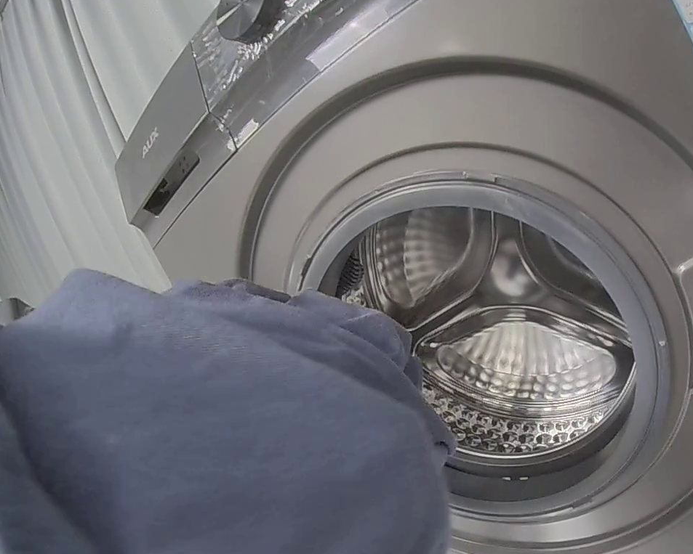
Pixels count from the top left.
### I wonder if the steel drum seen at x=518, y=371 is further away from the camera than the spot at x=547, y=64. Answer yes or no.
Yes.

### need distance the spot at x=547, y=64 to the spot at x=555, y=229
9.5 cm.

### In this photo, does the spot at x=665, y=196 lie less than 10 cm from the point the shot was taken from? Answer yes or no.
No.

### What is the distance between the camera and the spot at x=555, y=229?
21.1 cm.

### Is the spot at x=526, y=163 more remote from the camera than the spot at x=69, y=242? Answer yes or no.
No.

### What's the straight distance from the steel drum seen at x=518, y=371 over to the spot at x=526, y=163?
42.0 cm.

